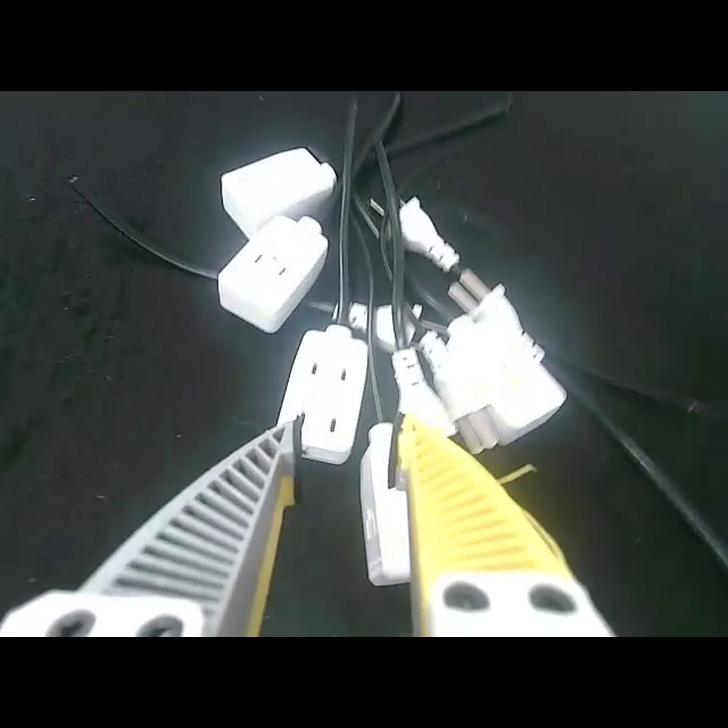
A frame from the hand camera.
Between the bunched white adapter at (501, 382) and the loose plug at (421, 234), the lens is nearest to the bunched white adapter.
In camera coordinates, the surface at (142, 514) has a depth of 192 mm.
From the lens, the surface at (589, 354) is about 256 mm away.
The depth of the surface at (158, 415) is 210 mm.
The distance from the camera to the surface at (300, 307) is 243 mm.
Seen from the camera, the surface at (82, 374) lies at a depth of 213 mm.
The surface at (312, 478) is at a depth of 208 mm.
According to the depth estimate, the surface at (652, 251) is 293 mm from the camera.
